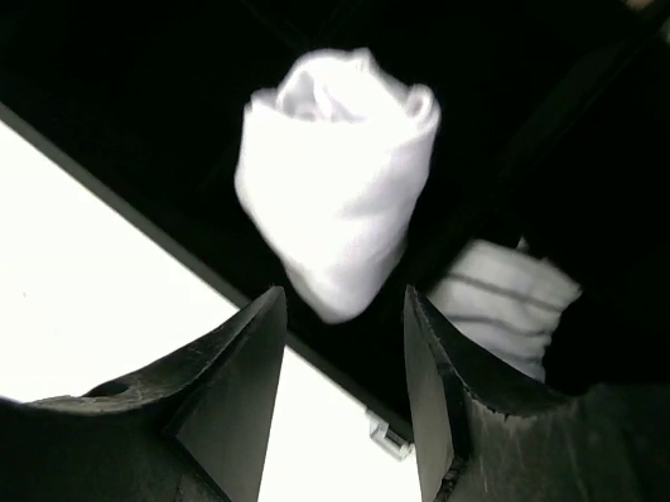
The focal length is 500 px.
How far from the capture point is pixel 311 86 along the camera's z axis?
15.5 cm

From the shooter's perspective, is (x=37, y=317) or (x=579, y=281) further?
(x=37, y=317)

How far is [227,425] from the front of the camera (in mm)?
88

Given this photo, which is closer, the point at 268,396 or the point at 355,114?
the point at 268,396

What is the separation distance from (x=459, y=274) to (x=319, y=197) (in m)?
0.068

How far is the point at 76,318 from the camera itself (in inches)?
10.32

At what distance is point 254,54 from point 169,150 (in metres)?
0.059

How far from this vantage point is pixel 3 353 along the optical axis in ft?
0.891

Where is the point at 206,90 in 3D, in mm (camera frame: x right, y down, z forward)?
(-58, -72, 224)

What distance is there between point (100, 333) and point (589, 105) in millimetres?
250

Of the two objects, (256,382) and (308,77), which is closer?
(256,382)

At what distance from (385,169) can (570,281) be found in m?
0.104

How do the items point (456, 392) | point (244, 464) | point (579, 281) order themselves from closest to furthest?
point (456, 392) → point (244, 464) → point (579, 281)

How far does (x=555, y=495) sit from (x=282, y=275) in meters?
0.153

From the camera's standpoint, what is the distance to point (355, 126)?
0.145m

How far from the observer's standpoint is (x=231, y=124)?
22.6 centimetres

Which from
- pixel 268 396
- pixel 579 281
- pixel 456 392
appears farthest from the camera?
pixel 579 281

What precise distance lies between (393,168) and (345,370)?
0.072 meters

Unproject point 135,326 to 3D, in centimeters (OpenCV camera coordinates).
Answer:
(-10.2, 3.8, 25.9)

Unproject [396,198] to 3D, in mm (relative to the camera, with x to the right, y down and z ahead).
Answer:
(20, -17, 156)

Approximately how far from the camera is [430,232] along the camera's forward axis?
0.196 metres

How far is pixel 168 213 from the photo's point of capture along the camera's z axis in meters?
0.174

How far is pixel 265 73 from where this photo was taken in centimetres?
21.9
